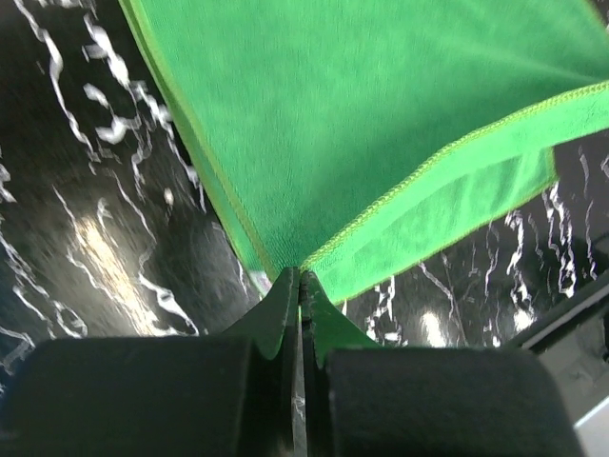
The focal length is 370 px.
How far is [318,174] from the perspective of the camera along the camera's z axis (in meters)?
0.238

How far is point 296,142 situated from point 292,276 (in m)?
0.126

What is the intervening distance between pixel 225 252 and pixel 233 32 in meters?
0.136

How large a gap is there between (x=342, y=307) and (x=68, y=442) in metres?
0.268

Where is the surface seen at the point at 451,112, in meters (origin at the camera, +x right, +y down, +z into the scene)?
(0.100, -0.081, 0.252)

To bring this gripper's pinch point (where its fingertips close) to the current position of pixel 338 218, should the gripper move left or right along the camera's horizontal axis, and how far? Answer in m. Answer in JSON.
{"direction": "right", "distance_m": 0.022}

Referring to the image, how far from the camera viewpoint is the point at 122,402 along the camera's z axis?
0.103ft

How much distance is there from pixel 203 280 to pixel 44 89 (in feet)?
0.462

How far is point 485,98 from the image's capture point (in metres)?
0.255

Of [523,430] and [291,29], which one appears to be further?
[291,29]

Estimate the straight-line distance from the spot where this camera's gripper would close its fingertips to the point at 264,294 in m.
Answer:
0.121

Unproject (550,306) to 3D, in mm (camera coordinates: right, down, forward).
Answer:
(252, 76, 379)

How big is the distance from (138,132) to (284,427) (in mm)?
201

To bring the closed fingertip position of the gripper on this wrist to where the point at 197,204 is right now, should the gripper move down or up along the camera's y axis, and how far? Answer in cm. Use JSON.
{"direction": "up", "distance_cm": 3.7}

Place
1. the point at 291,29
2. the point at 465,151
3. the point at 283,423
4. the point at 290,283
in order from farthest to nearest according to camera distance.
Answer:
the point at 291,29
the point at 465,151
the point at 290,283
the point at 283,423

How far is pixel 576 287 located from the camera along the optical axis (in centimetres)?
38.8

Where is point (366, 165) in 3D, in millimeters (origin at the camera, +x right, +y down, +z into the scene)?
(40, -44, 243)

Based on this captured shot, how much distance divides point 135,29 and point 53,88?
2.17 inches

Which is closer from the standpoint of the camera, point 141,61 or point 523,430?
point 523,430

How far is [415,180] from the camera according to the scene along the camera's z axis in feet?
0.623

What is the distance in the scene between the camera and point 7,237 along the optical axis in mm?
206

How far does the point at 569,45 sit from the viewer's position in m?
0.274

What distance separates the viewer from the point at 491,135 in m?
0.203

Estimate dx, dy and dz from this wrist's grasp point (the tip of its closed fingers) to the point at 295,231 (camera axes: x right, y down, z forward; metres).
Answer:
(-0.005, -0.019, 0.082)

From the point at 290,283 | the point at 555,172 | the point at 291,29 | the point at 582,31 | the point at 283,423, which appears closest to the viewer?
the point at 283,423

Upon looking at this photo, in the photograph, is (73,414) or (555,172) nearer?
(73,414)

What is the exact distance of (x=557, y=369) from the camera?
39.8 centimetres
